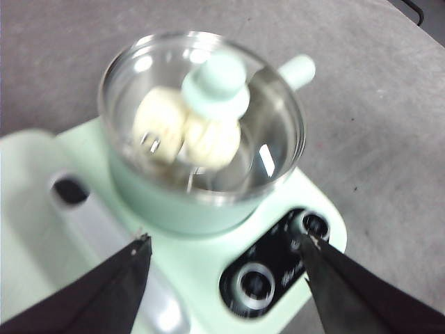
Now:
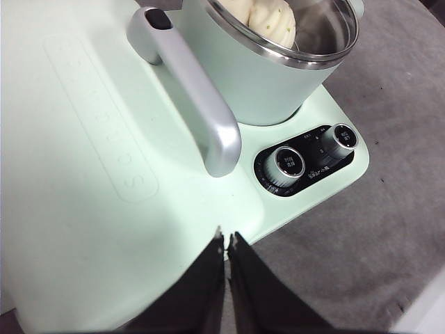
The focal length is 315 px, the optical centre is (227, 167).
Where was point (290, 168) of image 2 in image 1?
[257, 292]
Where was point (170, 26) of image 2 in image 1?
[86, 194]
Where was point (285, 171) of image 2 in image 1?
[252, 296]
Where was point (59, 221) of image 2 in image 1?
out of view
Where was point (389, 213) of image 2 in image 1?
[379, 273]
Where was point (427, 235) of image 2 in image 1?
[422, 285]
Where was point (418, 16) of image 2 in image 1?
[383, 15]
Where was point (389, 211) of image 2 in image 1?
[379, 269]
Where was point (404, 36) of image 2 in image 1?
[370, 45]
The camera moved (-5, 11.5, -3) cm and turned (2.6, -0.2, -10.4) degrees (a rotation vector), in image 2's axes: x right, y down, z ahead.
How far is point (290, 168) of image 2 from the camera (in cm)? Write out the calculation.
In image 1: (257, 292)
Lens distortion: small
Corrected for the turn = (257, 292) rotated by (-2.6, 0.2, 10.4) degrees = (234, 312)
Disparity in y = 312 - 168 = 144 px
Pixels from centre = 312 - 167 = 145 px
Depth = (focal length * move down - pixels from centre * move ahead) / disparity = (315 * 11.5 - 145 * (-3)) / 144 = (3622.5 - (-435)) / 144 = 4057.5 / 144 = 28.2 cm
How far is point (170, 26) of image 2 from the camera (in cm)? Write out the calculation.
In image 1: (86, 194)
Lens distortion: small
Corrected for the turn = (86, 194) rotated by (-2.6, 0.2, 10.4) degrees = (83, 182)
Disparity in y = 182 - 26 = 156 px
Pixels from centre = 182 - 167 = 15 px
Depth = (focal length * move down - pixels from centre * move ahead) / disparity = (315 * 11.5 - 15 * (-3)) / 156 = (3622.5 - (-45)) / 156 = 3667.5 / 156 = 23.5 cm
